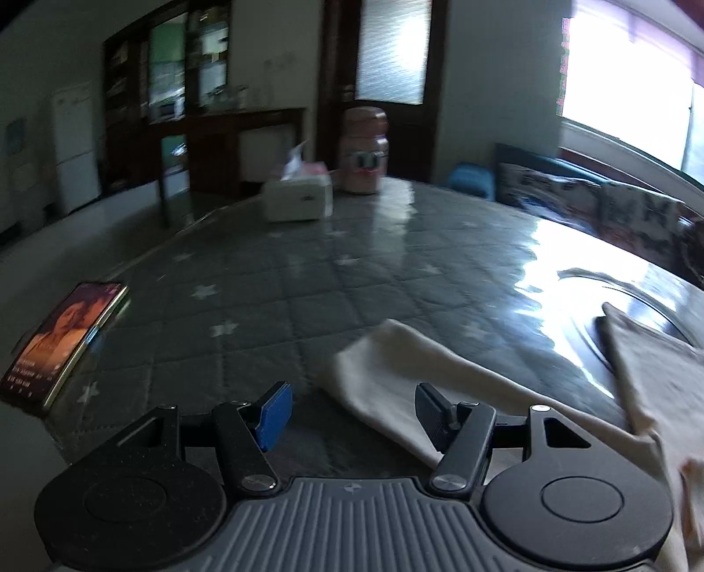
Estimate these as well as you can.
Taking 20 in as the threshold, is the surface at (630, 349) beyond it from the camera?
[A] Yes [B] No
B
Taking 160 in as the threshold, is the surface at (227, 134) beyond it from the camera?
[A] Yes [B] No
B
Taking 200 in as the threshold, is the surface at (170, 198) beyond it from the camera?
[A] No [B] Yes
A
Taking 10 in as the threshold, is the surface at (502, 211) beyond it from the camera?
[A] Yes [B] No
A
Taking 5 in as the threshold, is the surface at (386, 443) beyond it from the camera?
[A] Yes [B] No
A
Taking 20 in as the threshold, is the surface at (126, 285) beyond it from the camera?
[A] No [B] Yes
A
